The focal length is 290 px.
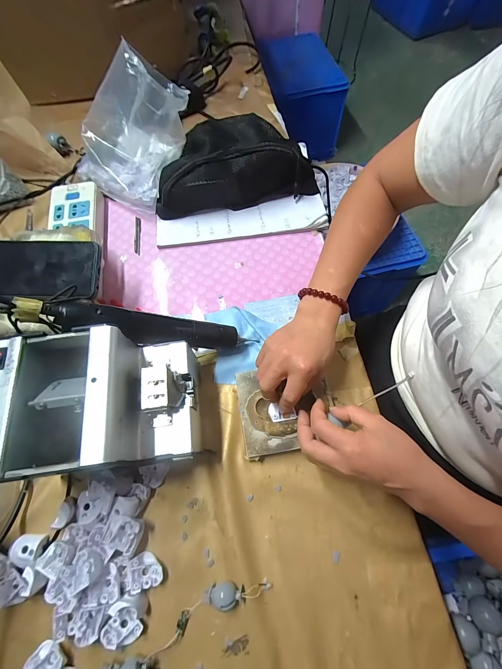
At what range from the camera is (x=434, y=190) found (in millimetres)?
269

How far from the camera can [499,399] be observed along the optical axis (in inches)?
7.47

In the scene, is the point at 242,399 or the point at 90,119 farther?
the point at 90,119

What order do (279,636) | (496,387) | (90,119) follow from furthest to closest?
(90,119)
(279,636)
(496,387)

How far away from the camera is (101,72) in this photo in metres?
0.77

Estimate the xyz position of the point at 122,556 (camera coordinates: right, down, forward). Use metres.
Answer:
(-0.143, 0.246, 0.319)

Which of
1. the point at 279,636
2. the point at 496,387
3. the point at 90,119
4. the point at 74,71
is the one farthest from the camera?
the point at 74,71

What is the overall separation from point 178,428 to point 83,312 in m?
0.16

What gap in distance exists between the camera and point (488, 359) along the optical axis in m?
0.19

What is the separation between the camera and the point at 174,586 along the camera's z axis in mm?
317

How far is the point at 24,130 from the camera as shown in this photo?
58.5 centimetres

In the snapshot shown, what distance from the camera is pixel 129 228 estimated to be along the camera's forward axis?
53.0 centimetres

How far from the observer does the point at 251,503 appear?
341 mm

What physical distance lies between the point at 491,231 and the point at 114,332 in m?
0.32

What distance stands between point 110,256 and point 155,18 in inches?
25.60

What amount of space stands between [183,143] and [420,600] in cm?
74.4

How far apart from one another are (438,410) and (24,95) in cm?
114.9

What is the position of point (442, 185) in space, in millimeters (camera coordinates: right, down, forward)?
(172, -134, 259)

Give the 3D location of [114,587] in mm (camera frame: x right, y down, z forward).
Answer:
(-143, 264, 301)

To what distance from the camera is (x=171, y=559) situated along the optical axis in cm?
32.7

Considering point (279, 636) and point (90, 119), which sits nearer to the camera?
point (279, 636)

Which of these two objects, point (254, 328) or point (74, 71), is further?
point (74, 71)

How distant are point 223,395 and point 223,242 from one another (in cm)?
26.3
